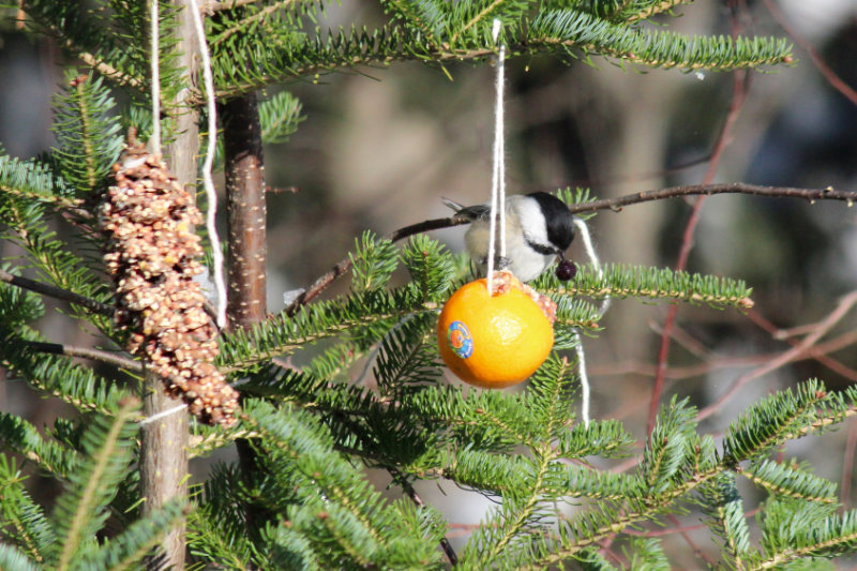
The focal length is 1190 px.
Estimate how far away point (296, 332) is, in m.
0.70
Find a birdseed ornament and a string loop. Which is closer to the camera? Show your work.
Birdseed ornament: pixel (163, 282), depth ≈ 63.6 cm
String loop: pixel (498, 164), depth ≈ 71.5 cm
Compare the depths: 63.6 < 71.5
Closer to the camera: birdseed ornament
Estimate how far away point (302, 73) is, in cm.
69.4
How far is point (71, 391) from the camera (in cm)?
72.0
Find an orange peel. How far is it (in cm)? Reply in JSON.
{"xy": [495, 332], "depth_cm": 69.5}
